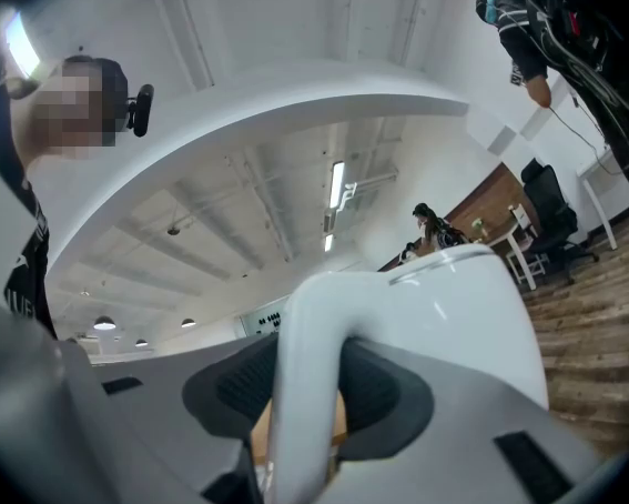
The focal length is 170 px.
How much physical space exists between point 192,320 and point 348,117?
7.176m

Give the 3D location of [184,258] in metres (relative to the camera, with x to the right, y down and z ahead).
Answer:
(-3.837, 0.181, 4.214)

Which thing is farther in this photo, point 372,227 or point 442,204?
point 372,227

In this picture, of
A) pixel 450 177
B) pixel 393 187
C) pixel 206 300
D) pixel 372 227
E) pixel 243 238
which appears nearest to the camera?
pixel 450 177

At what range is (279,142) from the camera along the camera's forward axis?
2.425m

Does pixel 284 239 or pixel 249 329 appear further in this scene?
pixel 249 329

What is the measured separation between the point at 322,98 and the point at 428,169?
279.0cm

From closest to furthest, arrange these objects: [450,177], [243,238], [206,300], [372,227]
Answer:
[450,177], [243,238], [372,227], [206,300]

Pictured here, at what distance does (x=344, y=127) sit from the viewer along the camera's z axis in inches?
93.53

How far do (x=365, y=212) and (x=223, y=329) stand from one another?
23.502ft

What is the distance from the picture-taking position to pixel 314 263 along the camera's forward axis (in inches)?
275.22

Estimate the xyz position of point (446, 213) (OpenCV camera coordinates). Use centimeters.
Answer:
(255.8, -74.1, 272.6)

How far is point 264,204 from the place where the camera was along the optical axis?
3472mm

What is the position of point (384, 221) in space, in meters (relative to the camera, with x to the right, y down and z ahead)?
(2.071, -0.903, 4.717)

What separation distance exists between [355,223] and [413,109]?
460.6 centimetres

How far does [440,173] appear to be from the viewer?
2.468 meters

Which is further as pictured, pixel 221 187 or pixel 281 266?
pixel 281 266

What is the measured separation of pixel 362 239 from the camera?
6476mm

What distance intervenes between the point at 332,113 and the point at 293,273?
20.398ft

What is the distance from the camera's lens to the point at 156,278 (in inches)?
167.77

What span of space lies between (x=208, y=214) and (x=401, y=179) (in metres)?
4.403

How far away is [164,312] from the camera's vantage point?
610.8cm

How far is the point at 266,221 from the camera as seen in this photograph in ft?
13.553
